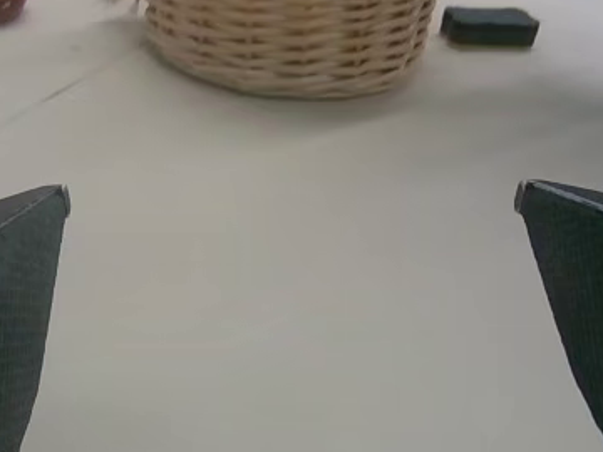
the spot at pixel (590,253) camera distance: 89 millimeters
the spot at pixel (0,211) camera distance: 80 millimeters
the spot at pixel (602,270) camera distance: 87 millimeters
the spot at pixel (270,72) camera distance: 384 millimeters
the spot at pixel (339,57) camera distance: 383 millimeters
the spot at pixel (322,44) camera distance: 375 millimeters
